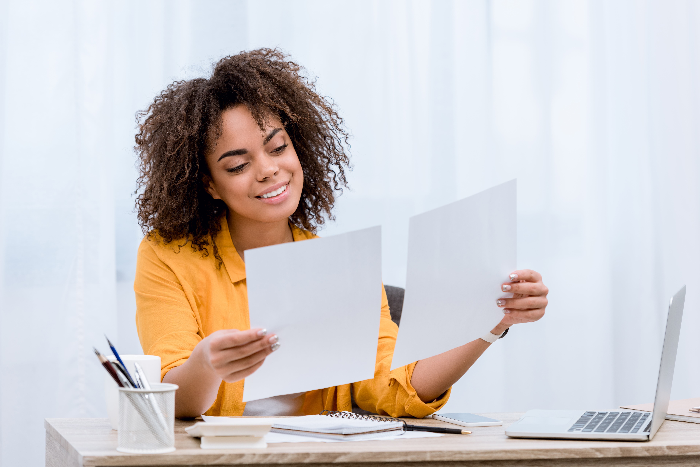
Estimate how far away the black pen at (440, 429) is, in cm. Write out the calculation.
Edge pixels: (402, 426), (471, 432)
Real size parallel to the image plane ≈ 11.3 cm
Apparent size = √((471 − 402)² + (432 − 426)²) = 69 px
Focal length ≈ 1990 px
Depth = focal length × real size ÷ apparent size = 1990 × 11.3 ÷ 69 = 325.9 cm
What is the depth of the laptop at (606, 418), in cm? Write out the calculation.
Edge pixels: (505, 433), (686, 289)
Real size parallel to the image plane ≈ 37.8 cm
Apparent size = √((686 − 505)² + (433 − 289)²) = 231 px
Depth = focal length × real size ÷ apparent size = 1990 × 37.8 ÷ 231 = 325.6 cm
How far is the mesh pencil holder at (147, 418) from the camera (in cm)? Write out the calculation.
Edge pixels: (155, 383), (155, 453)
Real size parallel to the image plane ≈ 10.6 cm
Apparent size = 453 − 383 = 70 px
Depth = focal length × real size ÷ apparent size = 1990 × 10.6 ÷ 70 = 301.3 cm
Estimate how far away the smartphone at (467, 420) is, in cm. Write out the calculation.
Edge pixels: (432, 415), (502, 423)
Real size parallel to the image plane ≈ 11.9 cm
Apparent size = √((502 − 432)² + (423 − 415)²) = 70 px
Depth = focal length × real size ÷ apparent size = 1990 × 11.9 ÷ 70 = 338.3 cm
